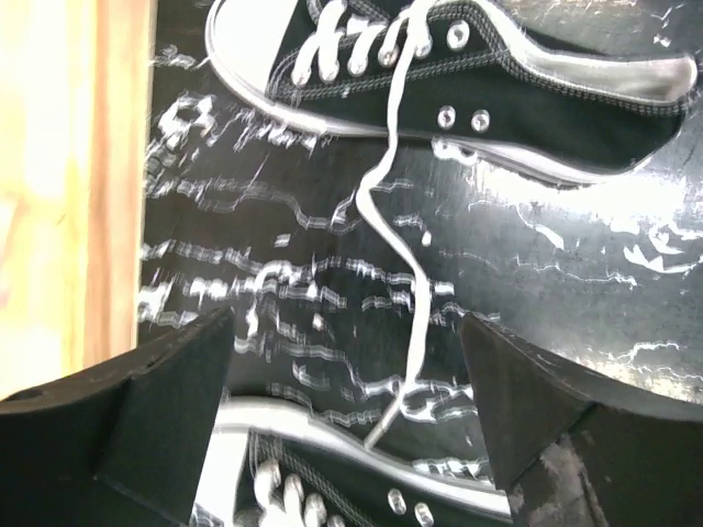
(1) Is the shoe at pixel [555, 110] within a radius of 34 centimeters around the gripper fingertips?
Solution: Yes
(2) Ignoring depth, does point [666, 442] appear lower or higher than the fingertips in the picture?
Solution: Point [666, 442] is lower in the picture.
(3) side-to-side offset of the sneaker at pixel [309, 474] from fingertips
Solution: 1 inch to the left.
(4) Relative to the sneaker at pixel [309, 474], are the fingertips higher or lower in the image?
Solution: In the image, the fingertips appear higher than the sneaker at pixel [309, 474].
